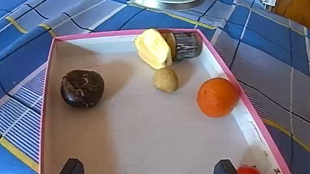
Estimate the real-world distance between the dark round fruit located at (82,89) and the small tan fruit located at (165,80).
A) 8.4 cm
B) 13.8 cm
A

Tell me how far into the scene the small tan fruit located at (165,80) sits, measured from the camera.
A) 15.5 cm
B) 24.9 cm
B

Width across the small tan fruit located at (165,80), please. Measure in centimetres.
2.6 cm

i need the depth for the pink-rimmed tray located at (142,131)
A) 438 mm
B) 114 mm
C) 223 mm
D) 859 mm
C

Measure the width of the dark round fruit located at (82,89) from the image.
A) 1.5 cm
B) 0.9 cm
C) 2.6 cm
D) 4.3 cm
D

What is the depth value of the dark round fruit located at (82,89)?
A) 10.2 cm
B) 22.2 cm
B

